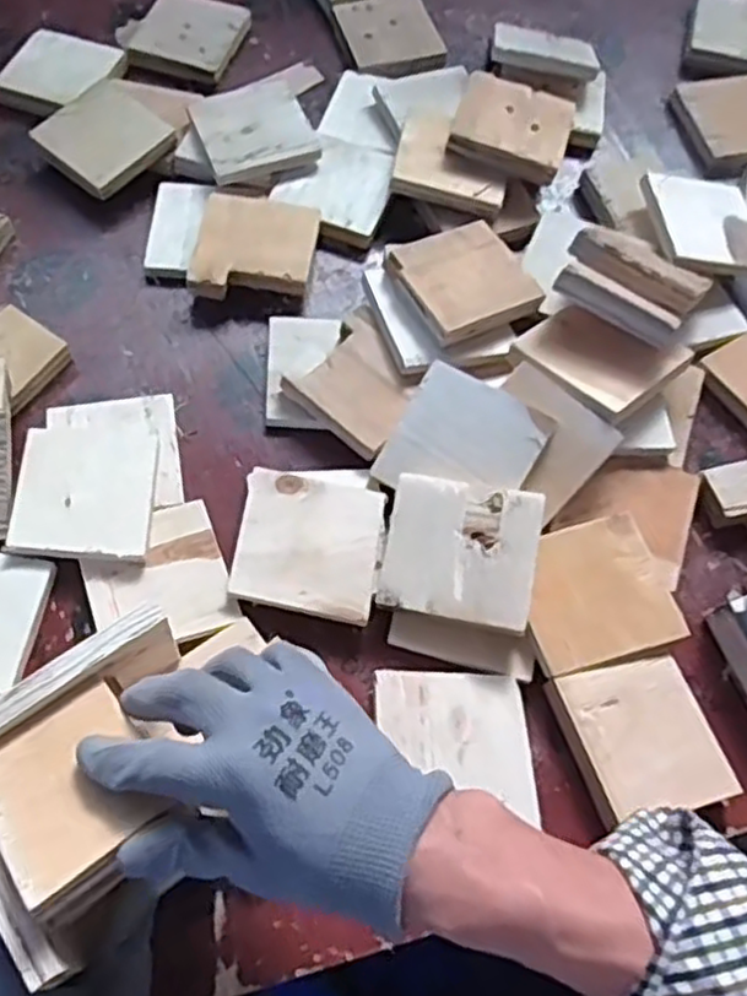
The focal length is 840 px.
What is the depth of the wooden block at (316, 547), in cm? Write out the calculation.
Edge pixels: (338, 471), (311, 616)
Physical span: about 9.7 cm
Span in pixels = sqrt((338 - 311)^2 + (616 - 471)^2) = 147 px
Distance = focal length * physical span / span in pixels = 840 * 9.7 / 147 = 55.4 cm
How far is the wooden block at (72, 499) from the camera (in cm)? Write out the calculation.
Edge pixels: (14, 491), (154, 491)
Physical span: about 9.5 cm
Span in pixels = 154 - 14 = 140 px
Distance = focal length * physical span / span in pixels = 840 * 9.5 / 140 = 57.0 cm
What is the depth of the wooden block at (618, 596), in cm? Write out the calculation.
Edge pixels: (528, 624), (670, 584)
Physical span: about 9.2 cm
Span in pixels = sqrt((670 - 528)^2 + (624 - 584)^2) = 148 px
Distance = focal length * physical span / span in pixels = 840 * 9.2 / 148 = 52.2 cm
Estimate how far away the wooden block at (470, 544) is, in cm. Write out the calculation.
Edge pixels: (385, 539), (536, 567)
Physical span: about 9.5 cm
Span in pixels = sqrt((536 - 385)^2 + (567 - 539)^2) = 154 px
Distance = focal length * physical span / span in pixels = 840 * 9.5 / 154 = 51.8 cm
